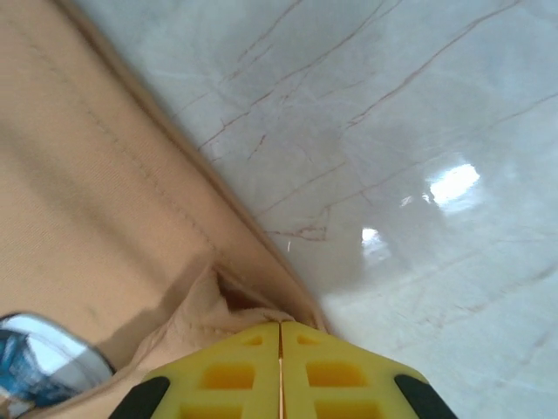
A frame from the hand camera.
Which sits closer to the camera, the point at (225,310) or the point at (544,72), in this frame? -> The point at (544,72).
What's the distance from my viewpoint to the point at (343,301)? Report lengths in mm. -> ~101 millimeters.
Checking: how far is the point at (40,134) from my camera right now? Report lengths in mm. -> ~86 millimeters.
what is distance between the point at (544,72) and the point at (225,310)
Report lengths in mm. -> ~95 millimeters.
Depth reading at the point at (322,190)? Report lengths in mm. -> ~86 millimeters.
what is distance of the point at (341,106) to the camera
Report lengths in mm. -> ~76 millimeters.
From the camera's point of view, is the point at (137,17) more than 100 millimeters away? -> No.
